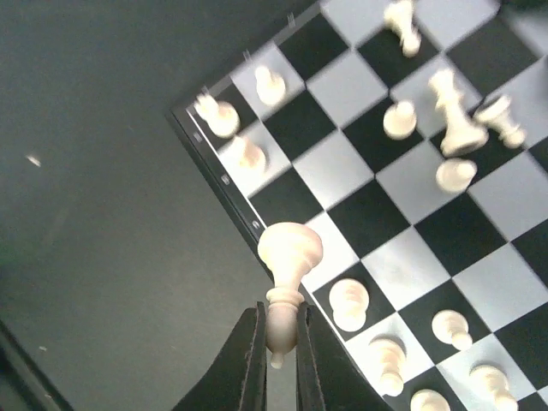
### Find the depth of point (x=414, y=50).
About 17.1 cm.

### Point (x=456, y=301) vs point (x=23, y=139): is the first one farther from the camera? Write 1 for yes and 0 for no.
0

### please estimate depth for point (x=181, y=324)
Estimated at 21.5 cm.

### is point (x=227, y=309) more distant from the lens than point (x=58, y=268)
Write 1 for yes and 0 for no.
0

